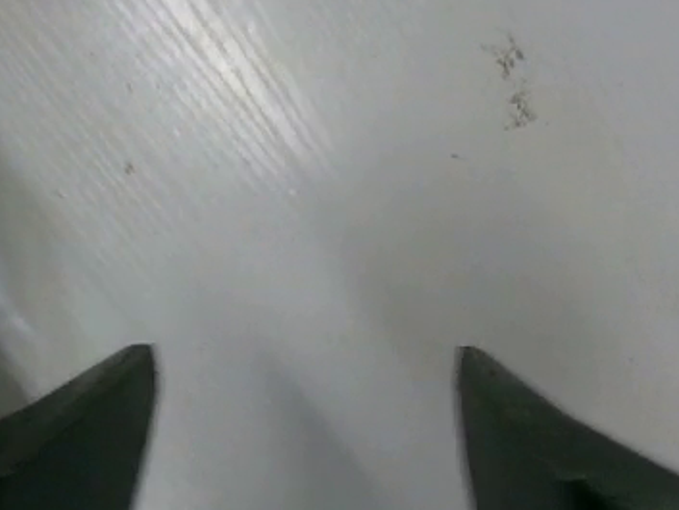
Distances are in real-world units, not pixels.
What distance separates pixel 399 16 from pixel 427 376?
0.107 m

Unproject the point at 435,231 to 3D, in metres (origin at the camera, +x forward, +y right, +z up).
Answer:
(0.225, 0.029, 0.007)

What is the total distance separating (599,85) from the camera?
0.221 meters

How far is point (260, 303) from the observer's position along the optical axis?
227 mm

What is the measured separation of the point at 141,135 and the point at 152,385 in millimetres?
98

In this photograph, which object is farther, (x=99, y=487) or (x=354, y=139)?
(x=354, y=139)

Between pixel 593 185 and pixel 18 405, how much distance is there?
18.7 centimetres

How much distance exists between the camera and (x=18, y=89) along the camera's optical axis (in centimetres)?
22.1

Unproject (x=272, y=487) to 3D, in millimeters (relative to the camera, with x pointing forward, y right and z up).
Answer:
(233, -21, -72)

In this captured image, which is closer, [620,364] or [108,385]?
[108,385]

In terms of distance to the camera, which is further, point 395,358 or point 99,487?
point 395,358

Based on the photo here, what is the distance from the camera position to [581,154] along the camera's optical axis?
22.3cm

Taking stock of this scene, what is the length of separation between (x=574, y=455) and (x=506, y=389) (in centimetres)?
2.7

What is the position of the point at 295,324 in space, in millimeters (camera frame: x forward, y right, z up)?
(228, -13, -21)

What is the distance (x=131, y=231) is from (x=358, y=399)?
3.34 inches

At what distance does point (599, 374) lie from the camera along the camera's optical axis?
0.230 metres

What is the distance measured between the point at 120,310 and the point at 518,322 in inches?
4.73

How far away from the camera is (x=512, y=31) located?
0.219 metres

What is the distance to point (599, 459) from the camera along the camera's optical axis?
0.089 meters

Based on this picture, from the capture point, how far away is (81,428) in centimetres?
10.5

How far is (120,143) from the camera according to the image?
0.730 ft
